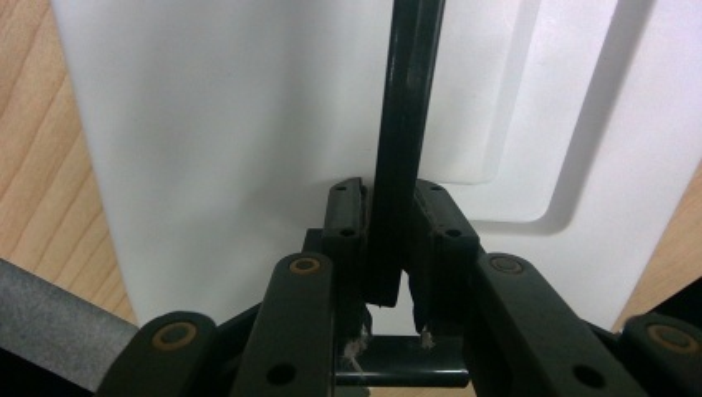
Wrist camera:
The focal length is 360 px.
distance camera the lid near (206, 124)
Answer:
4.0 inches.
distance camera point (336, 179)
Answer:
4.3 inches.
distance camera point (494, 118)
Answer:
4.1 inches.
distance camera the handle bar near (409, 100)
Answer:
2.8 inches.
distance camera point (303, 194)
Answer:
4.4 inches.
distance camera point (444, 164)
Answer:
4.3 inches.
